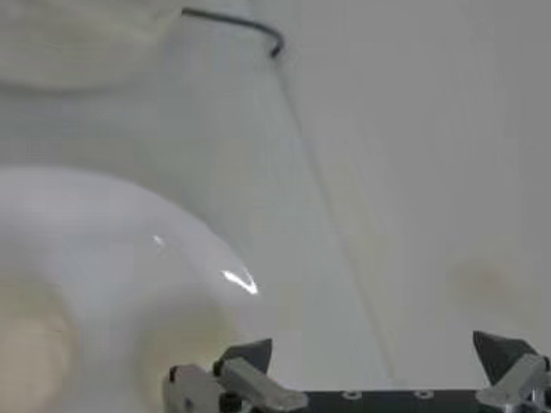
What's the depth to the point at (83, 344)? (in inches) Write numbers in words.
thirteen inches
what is distance of the point at (149, 185) to the camera
(in inches) Write numbers in words.
seventeen inches
Give me the range from the camera to the point at (502, 81). (in inches) Write numbers in words.
nineteen inches
What's the z-distance of the point at (440, 180) from the camera? (in inches) Write numbers in words.
twenty inches
